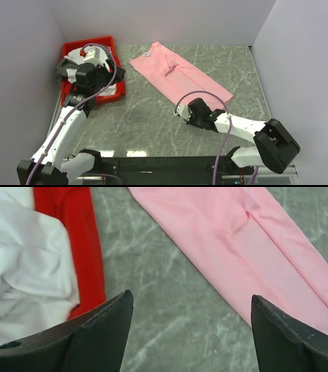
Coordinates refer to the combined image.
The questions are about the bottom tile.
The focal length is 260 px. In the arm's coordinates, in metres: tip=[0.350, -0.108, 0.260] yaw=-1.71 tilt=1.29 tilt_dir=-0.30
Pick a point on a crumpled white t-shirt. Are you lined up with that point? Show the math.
Crumpled white t-shirt: at (21, 259)
Going straight down, the gripper lands at: (108, 338)
Gap right in the image ≈ -0.108 m
Gap up in the image ≈ 0.060 m
Image right, in the arm's axes = (cos(yaw), sin(yaw)) = (cos(-1.71), sin(-1.71)) = (-0.139, -0.990)
Image up, in the arm's axes = (-sin(yaw), cos(yaw)) = (0.990, -0.139)
Move = gap right × image right + gap up × image up = -0.108 × (-0.139, -0.990) + 0.060 × (0.990, -0.139) = (0.074, 0.099) m
New position = tip + move = (0.350, -0.108) + (0.074, 0.099) = (0.424, -0.009) m
Distance to move = √(0.074² + 0.099²) = 0.124 m
Lined up (within 0.02 m)? 0.124 ≥ 0.02, so no
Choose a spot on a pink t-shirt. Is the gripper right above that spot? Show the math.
Pink t-shirt: at (235, 233)
Going straight down, the gripper lands at: (108, 338)
Gap right in the image ≈ 0.205 m
Gap up in the image ≈ 0.207 m
Image right, in the arm's axes = (cos(yaw), sin(yaw)) = (cos(-1.71), sin(-1.71)) = (-0.139, -0.990)
Image up, in the arm's axes = (-sin(yaw), cos(yaw)) = (0.990, -0.139)
Move = gap right × image right + gap up × image up = 0.205 × (-0.139, -0.990) + 0.207 × (0.990, -0.139) = (0.176, -0.232) m
New position = tip + move = (0.350, -0.108) + (0.176, -0.232) = (0.526, -0.340) m
Distance to move = √(0.176² + (-0.232)²) = 0.291 m
Lined up (within 0.02 m)? 0.291 ≥ 0.02, so no
